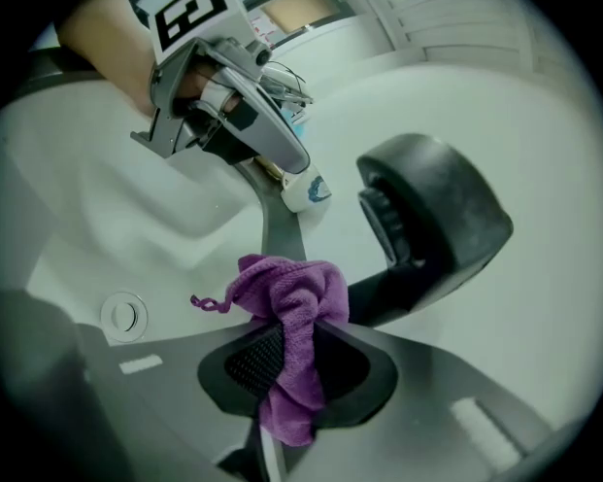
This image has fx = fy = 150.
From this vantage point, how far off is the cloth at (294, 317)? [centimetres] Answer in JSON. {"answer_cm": 9.3}
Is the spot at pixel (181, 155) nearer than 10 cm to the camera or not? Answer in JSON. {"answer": false}
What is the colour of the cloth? Purple
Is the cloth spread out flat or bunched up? The cloth is bunched up.
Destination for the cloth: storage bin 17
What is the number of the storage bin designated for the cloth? The cloth is designated for storage bin 17.
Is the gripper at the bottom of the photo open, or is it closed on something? The gripper is closed on a cloth.
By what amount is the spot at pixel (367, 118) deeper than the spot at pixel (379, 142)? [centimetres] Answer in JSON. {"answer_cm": 11.7}
